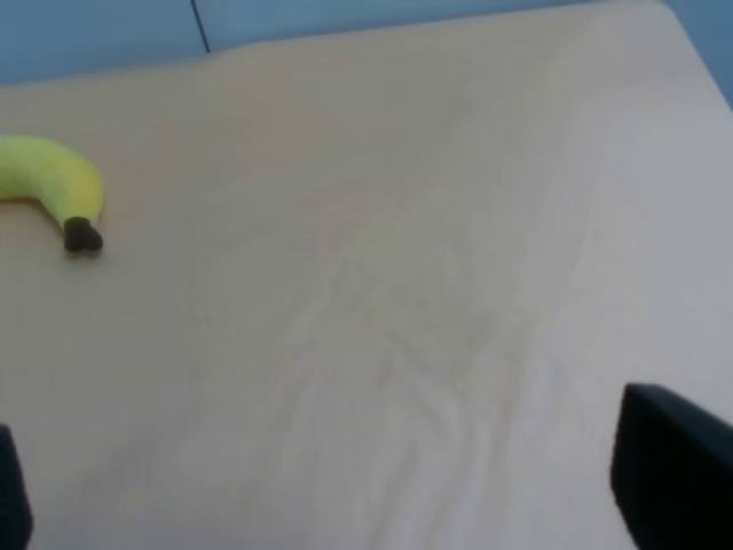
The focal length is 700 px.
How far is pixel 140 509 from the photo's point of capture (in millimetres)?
409

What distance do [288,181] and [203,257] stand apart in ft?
0.320

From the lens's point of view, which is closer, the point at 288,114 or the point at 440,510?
the point at 440,510

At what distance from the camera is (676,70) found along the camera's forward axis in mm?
630

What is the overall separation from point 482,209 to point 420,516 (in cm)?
24.6

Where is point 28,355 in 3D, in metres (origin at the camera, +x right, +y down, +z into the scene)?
(-0.238, 0.046, 0.488)

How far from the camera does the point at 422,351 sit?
0.465 m

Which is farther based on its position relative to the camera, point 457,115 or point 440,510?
point 457,115

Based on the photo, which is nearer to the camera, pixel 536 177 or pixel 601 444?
pixel 601 444

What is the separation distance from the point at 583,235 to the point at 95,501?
1.217 ft

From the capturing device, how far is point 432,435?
1.398 feet

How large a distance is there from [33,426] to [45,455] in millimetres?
25

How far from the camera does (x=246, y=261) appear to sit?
1.727 feet

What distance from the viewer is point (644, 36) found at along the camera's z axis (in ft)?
2.188

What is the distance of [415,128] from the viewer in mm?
606

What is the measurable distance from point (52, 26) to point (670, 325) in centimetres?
62.6

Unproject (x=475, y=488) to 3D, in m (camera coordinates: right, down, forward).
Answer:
(0.058, 0.114, 0.403)

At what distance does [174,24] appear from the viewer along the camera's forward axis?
0.703 metres

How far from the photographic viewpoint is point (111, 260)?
53.8cm

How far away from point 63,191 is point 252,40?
27.2 cm

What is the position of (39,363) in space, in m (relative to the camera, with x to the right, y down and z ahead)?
(-0.227, 0.051, 0.483)
